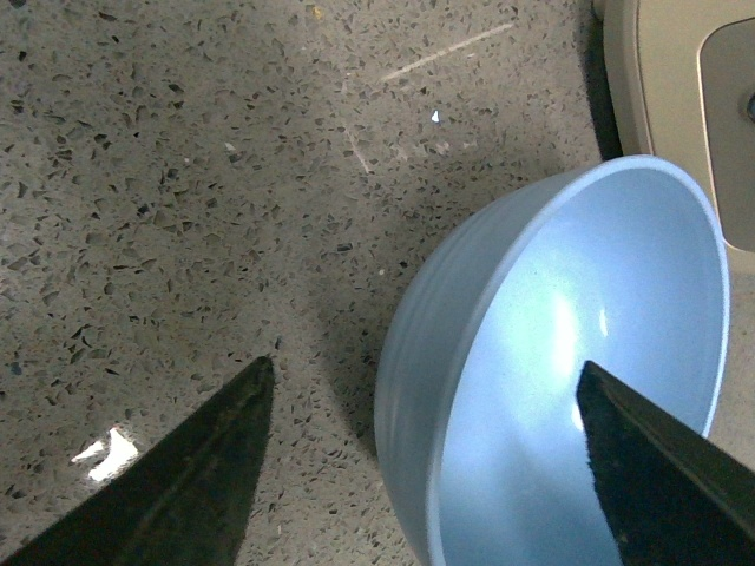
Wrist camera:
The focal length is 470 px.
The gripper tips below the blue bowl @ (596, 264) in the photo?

yes

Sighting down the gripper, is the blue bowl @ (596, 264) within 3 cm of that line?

no

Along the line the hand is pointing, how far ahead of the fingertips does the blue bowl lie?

7.4 cm

